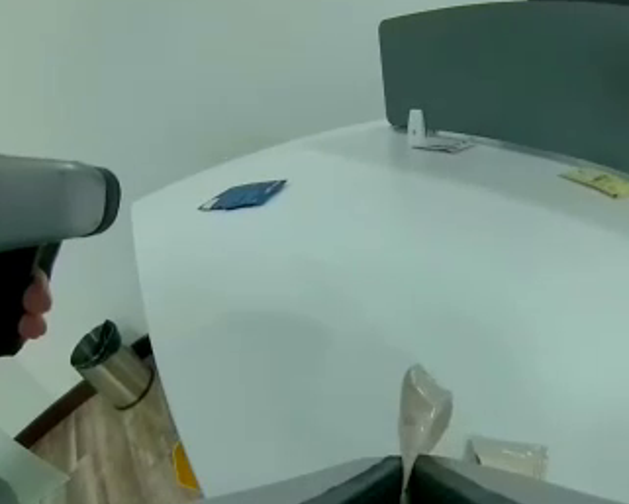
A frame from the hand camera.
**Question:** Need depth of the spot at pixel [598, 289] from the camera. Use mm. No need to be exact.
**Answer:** approx. 150 millimeters

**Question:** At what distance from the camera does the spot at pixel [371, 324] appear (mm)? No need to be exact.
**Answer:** approx. 185 millimeters

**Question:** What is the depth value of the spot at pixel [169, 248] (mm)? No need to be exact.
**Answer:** approx. 382 millimeters

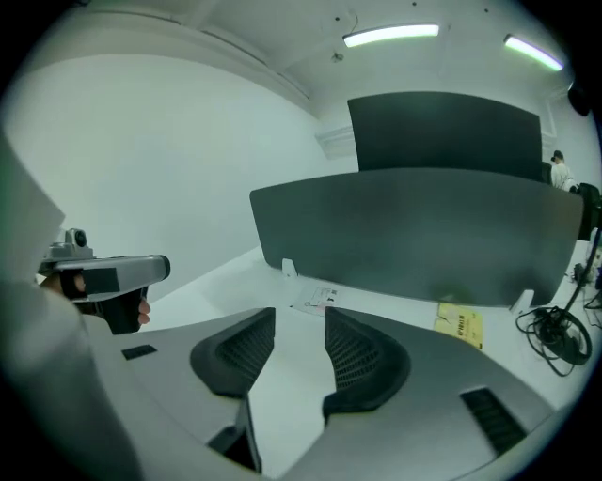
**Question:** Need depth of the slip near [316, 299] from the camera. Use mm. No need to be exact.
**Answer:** approx. 303 millimeters

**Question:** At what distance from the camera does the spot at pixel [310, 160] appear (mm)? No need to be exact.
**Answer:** approx. 2376 millimeters

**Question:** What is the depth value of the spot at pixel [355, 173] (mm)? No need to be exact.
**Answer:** approx. 219 millimeters

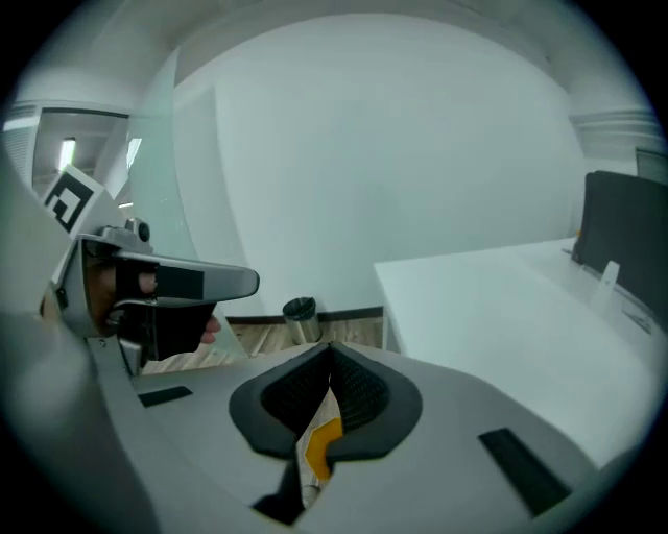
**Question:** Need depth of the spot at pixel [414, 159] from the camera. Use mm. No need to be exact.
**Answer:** approx. 813 millimeters

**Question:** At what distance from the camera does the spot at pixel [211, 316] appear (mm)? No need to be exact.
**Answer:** approx. 130 millimeters

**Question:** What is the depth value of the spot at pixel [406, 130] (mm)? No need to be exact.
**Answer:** approx. 753 millimeters

